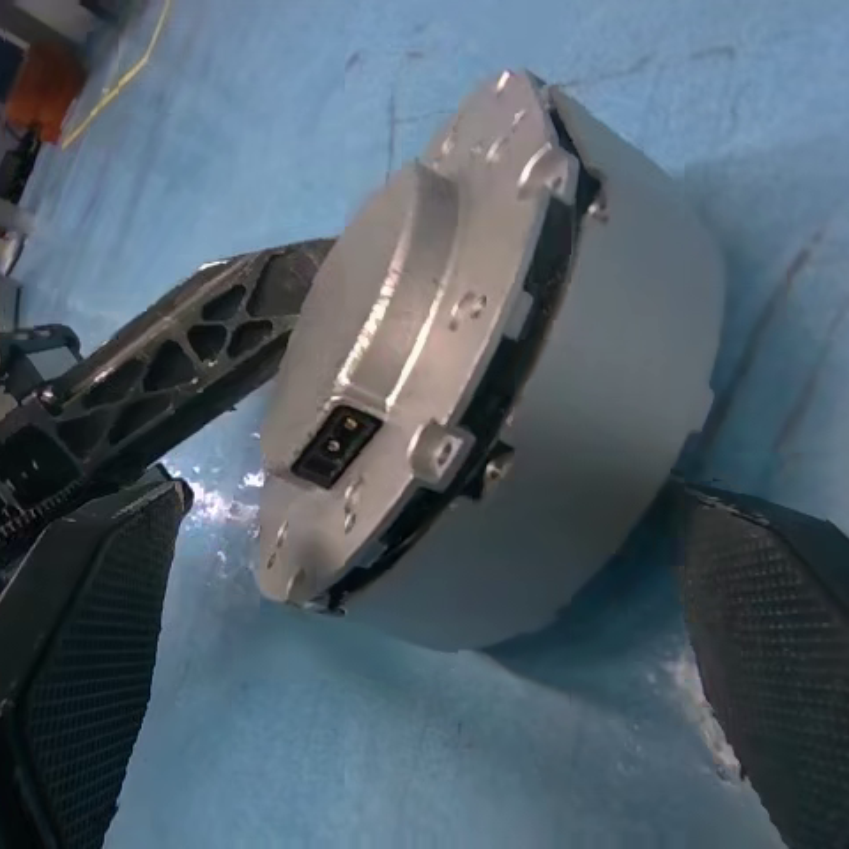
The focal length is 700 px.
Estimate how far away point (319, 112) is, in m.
0.263
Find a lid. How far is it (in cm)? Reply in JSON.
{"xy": [388, 372], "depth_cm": 8.4}
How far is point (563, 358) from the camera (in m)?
0.076
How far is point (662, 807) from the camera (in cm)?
9.7
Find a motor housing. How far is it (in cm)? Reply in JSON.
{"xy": [611, 336], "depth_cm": 7.8}
